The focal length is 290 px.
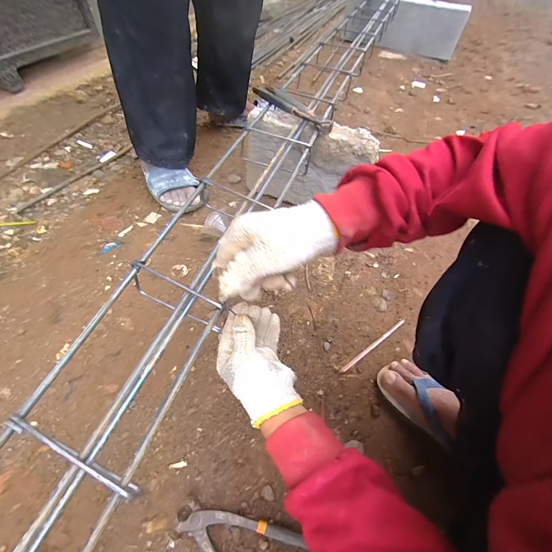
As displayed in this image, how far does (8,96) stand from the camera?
0.967 meters

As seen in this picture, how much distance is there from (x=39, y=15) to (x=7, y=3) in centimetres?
9.9

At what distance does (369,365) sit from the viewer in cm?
52.1

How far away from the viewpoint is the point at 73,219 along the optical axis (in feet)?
2.203

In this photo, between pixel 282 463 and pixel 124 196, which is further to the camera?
pixel 124 196

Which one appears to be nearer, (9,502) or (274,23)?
(9,502)

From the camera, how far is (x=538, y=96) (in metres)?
1.185

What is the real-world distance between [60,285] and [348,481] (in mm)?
597

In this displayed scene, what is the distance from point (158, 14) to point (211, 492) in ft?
2.423

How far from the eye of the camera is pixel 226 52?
2.427 feet

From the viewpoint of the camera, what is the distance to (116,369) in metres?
0.471

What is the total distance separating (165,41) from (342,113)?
2.489 ft

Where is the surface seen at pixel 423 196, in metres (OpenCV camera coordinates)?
(0.137, -0.074, 0.266)

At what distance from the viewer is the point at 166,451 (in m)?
0.418

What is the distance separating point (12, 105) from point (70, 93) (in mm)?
181

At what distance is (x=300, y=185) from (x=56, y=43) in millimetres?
1153

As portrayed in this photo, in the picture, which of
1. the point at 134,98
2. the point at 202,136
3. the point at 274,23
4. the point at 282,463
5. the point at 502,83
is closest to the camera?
the point at 282,463

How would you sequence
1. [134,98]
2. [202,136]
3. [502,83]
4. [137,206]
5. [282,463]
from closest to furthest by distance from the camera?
1. [282,463]
2. [134,98]
3. [137,206]
4. [202,136]
5. [502,83]

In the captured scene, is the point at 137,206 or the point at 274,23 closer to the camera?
the point at 137,206

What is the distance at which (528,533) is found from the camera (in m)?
0.152

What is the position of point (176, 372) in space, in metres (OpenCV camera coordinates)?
(-0.169, 0.165, 0.489)

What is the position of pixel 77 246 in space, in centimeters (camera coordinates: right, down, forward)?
(-43.0, -6.4, 62.2)

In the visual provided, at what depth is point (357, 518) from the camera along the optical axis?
0.227m
